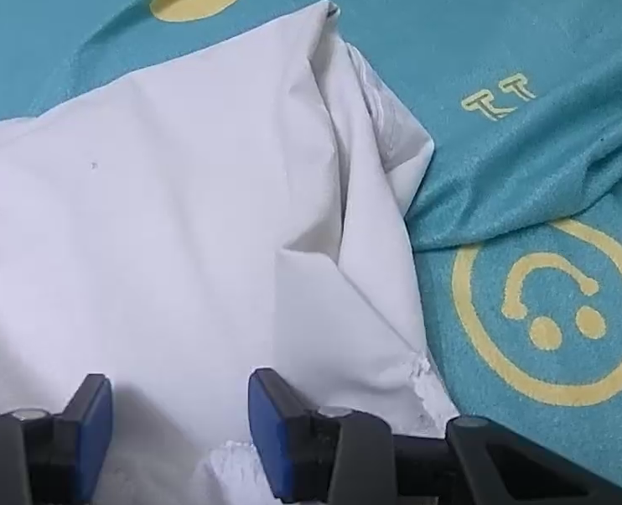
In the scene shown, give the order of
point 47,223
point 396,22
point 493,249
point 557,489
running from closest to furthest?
point 557,489, point 47,223, point 493,249, point 396,22

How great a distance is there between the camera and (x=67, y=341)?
0.159m

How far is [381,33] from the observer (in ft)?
0.967

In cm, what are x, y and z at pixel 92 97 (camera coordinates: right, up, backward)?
(-7.9, 5.7, -21.5)

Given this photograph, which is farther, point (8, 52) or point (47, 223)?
point (8, 52)

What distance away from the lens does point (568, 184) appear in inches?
8.51

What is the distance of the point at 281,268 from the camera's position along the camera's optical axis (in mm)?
160

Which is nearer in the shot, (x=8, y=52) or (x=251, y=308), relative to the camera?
(x=251, y=308)

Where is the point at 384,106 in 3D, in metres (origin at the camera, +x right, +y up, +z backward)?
(0.025, 0.047, -0.202)

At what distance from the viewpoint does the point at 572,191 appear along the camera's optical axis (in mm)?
217

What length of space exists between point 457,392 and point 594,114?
12.4 centimetres

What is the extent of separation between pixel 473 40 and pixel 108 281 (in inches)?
8.47

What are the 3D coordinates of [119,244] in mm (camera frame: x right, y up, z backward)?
(-55, 2, -174)

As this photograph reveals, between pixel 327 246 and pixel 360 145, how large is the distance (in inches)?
1.31

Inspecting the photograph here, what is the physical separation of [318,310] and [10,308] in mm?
90

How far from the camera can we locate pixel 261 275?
0.163 m

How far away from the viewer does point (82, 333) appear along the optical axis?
6.32 inches

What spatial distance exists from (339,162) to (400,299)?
0.045 meters

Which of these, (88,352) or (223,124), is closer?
(88,352)

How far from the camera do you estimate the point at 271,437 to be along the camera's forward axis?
0.355 feet

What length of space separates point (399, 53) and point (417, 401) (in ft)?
0.633

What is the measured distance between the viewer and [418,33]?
29.4cm

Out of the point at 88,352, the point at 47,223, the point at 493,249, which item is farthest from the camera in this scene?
the point at 493,249
